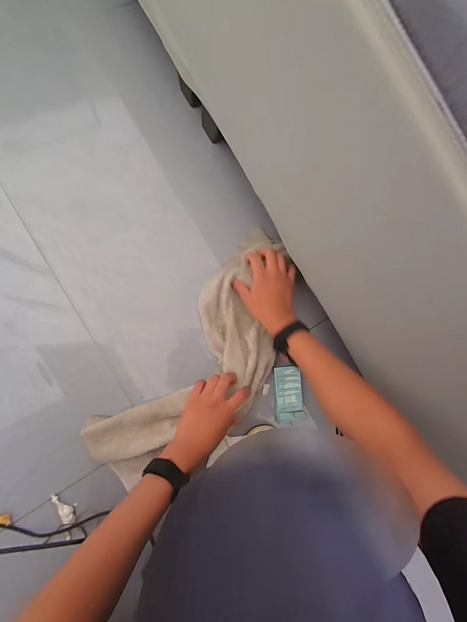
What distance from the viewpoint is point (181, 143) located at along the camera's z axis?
584 millimetres

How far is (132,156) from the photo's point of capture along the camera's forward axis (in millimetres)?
566

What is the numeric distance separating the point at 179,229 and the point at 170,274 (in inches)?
3.91

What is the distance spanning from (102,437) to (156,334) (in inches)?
8.17

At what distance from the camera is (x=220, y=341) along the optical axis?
0.527 m

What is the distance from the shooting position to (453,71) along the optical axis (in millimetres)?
188

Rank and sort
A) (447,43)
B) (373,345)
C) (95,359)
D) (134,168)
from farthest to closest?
(134,168), (95,359), (373,345), (447,43)

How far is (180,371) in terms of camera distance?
20.59 inches

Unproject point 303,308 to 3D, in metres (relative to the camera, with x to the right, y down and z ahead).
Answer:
(0.173, -0.007, 0.650)

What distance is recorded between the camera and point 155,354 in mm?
527

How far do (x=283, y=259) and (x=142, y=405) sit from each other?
0.387 m

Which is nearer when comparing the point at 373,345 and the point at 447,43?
the point at 447,43

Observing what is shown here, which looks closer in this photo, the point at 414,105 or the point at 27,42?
the point at 414,105

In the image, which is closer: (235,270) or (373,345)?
(373,345)

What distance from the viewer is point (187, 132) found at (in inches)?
22.78

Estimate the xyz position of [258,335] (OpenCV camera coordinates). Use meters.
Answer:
(0.051, 0.050, 0.536)

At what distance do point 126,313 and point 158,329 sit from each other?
0.070 metres

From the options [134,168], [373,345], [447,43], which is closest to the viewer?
[447,43]

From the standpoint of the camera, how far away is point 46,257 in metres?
0.497

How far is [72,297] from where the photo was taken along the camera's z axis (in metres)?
0.498

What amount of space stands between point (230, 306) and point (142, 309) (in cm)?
17.7

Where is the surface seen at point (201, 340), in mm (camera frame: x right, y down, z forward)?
(-65, 60, 531)

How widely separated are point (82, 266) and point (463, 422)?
2.145 ft
